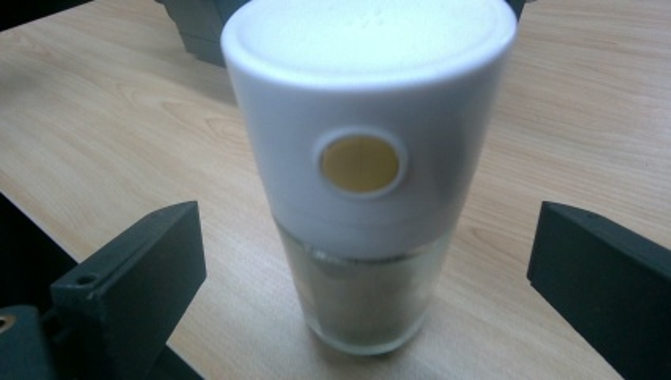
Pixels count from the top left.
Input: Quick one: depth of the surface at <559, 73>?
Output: Approximately 29.5 cm.
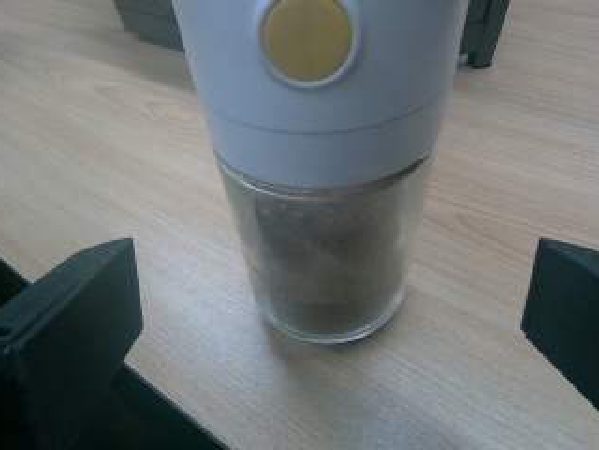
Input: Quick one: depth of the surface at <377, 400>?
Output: Approximately 13.5 cm.
